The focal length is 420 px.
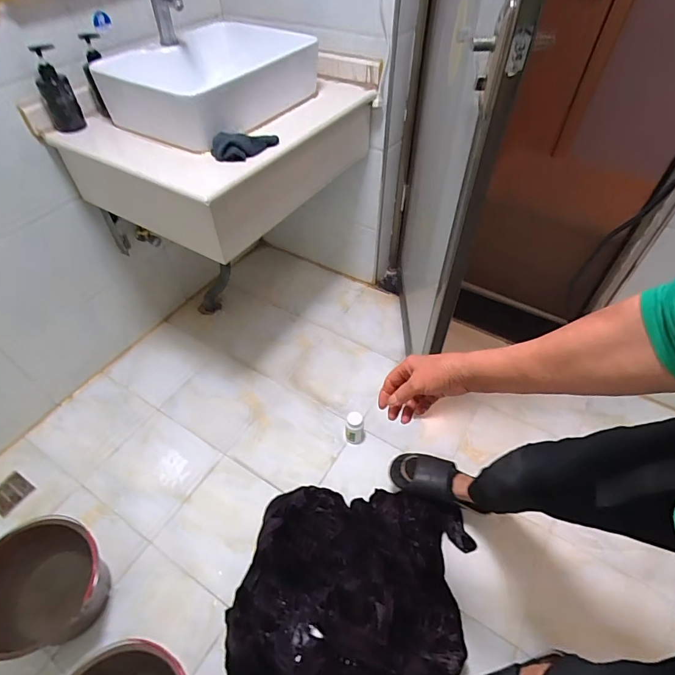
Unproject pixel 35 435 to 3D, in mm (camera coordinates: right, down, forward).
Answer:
(-951, 307, 1293)

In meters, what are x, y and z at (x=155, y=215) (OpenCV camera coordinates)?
(-0.432, -0.288, 0.988)

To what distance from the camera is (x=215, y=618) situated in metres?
0.998

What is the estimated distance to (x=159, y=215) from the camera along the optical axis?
3.198ft

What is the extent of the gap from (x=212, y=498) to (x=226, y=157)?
89.6 centimetres

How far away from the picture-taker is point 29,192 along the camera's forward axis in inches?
41.37

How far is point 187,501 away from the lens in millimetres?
1170

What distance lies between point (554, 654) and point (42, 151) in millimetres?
1682

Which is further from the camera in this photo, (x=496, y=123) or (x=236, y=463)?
(x=236, y=463)

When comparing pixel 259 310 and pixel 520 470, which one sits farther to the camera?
pixel 259 310

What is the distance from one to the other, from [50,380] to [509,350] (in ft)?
4.611

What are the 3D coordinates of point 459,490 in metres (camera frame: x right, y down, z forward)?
(0.300, 0.376, 1.034)

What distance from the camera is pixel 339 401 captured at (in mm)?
1391

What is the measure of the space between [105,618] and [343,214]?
1355mm

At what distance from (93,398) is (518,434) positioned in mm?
1361

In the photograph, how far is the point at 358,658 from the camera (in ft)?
2.846

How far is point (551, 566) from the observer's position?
3.512ft

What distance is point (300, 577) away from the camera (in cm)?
100.3

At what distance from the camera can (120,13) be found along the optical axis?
101.1 centimetres

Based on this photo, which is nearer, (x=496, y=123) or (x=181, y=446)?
(x=496, y=123)

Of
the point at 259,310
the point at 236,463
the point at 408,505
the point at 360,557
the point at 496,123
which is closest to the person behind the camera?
the point at 496,123

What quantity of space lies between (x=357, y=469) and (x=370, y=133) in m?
1.004

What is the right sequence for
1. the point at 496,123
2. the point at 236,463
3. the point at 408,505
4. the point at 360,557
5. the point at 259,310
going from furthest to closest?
1. the point at 259,310
2. the point at 236,463
3. the point at 408,505
4. the point at 360,557
5. the point at 496,123
